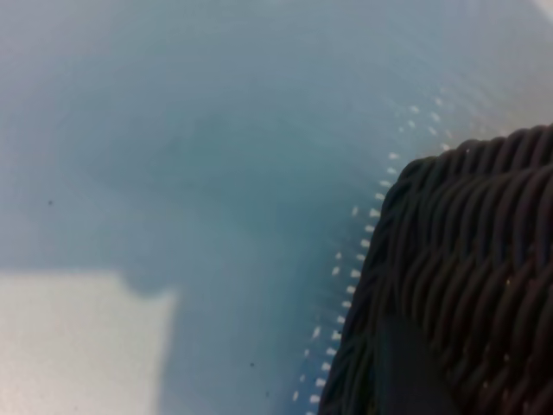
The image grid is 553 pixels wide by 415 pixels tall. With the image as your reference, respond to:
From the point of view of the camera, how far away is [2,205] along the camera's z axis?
12.8 cm

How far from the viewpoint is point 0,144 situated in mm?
126

